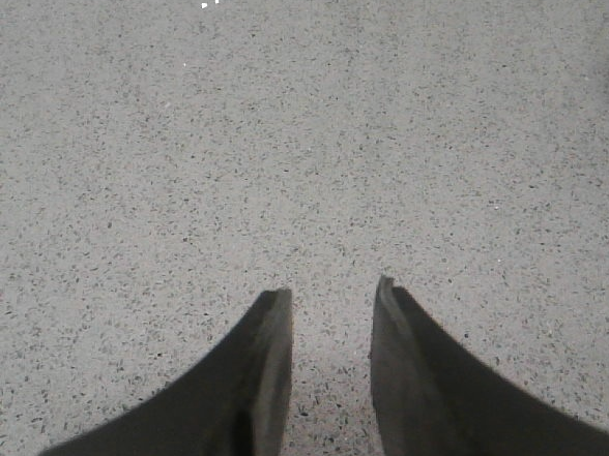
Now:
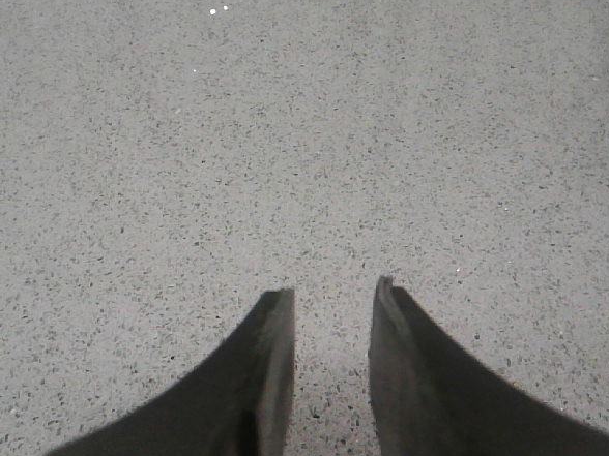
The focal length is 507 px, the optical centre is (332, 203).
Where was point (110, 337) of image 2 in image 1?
[96, 334]
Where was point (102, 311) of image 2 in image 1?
[87, 307]
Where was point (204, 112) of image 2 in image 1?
[194, 106]
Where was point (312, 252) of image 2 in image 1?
[302, 249]
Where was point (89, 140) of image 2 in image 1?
[76, 133]
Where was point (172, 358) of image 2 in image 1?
[159, 355]
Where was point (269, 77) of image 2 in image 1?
[261, 72]
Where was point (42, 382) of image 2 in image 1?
[26, 378]
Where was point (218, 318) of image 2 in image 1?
[206, 315]
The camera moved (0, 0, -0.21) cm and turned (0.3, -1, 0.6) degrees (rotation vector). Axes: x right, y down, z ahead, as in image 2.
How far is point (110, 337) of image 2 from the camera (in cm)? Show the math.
In image 1: (96, 334)
Lens distortion: small
Without the rotation = (96, 334) rotated by (-0.3, 1, -0.6) degrees = (108, 338)
Parallax in x = 108 - 110 = -2 px, too small to triangulate
Estimated depth ~ 28.0 cm
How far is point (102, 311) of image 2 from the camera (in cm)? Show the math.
In image 1: (87, 307)
Lens distortion: small
Without the rotation = (87, 307) rotated by (-0.3, 1, -0.6) degrees = (99, 311)
Parallax in x = 99 - 102 = -3 px, too small to triangulate
Estimated depth ~ 28.9 cm
